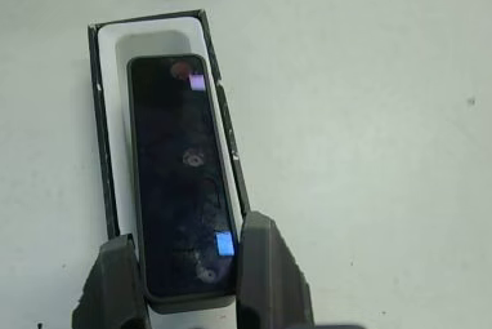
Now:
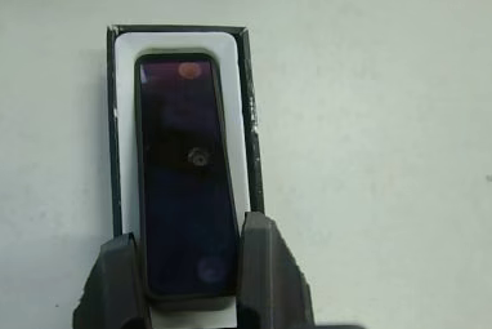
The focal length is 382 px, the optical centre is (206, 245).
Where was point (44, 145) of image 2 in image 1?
[45, 137]
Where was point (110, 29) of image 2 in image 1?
[90, 27]
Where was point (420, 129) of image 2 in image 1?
[388, 73]
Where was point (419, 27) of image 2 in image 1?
out of view
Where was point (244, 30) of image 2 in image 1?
[201, 11]
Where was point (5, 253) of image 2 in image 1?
[17, 228]
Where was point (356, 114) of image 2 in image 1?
[322, 70]
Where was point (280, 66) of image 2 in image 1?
[244, 44]
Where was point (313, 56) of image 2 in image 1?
[274, 31]
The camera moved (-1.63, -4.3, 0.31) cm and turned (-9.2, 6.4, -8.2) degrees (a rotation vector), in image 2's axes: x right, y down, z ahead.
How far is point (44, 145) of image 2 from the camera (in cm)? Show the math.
Match in image 1: (45, 137)
Lens distortion: small
Corrected for the turn = (45, 137) rotated by (9.2, -6.4, 8.2) degrees = (3, 30)
Disparity in y = 30 - 145 = -115 px
Pixels from centre = 30 - 245 = -215 px
Depth = (focal length * move down - pixels from centre * move ahead) / disparity = (382 * (-4.3) - (-215) * 0.31) / (-115) = (-1642.6 - (-66.65)) / (-115) = -1575.95 / (-115) = 13.7 cm
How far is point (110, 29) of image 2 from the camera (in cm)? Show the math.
Match in image 1: (90, 27)
Lens distortion: small
Corrected for the turn = (90, 27) rotated by (9.2, -6.4, 8.2) degrees = (67, -96)
Disparity in y = -96 - 29 = -125 px
Pixels from centre = -96 - 245 = -341 px
Depth = (focal length * move down - pixels from centre * move ahead) / disparity = (382 * (-4.3) - (-341) * 0.31) / (-125) = (-1642.6 - (-105.71)) / (-125) = -1536.89 / (-125) = 12.3 cm
